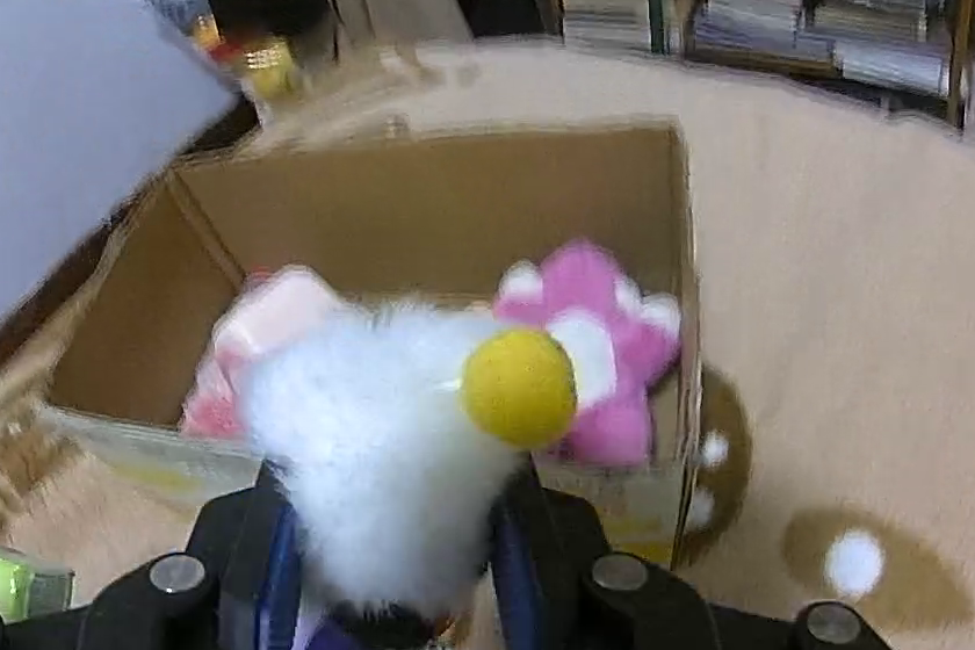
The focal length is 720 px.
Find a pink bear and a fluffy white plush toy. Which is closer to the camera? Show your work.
Pink bear: at (621, 336), depth ≈ 27.2 cm
Fluffy white plush toy: at (396, 419), depth ≈ 10.4 cm
Compare the depths: 10.4 < 27.2
Answer: fluffy white plush toy
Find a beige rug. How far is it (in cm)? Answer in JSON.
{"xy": [937, 383], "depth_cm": 25.9}
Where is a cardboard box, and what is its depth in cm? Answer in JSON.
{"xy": [376, 215], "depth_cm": 33.9}
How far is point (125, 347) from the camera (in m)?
0.31
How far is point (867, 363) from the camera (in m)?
0.28
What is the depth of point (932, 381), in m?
0.26
